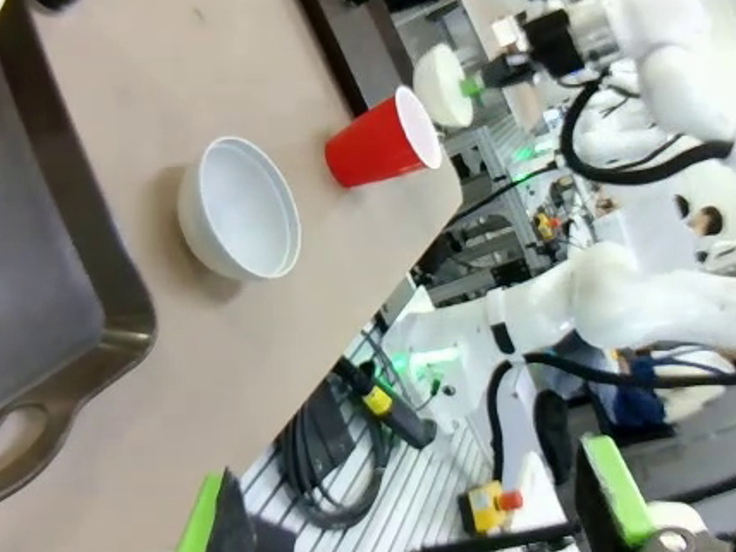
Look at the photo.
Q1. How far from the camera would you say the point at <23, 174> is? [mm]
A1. 328 millimeters

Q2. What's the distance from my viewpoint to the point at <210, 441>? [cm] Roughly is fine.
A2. 41 centimeters

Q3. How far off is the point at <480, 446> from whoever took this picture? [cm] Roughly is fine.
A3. 117 centimeters

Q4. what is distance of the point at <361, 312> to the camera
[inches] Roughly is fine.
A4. 26 inches

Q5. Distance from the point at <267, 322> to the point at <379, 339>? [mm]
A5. 488 millimeters

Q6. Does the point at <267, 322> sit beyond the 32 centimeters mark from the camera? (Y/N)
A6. Y

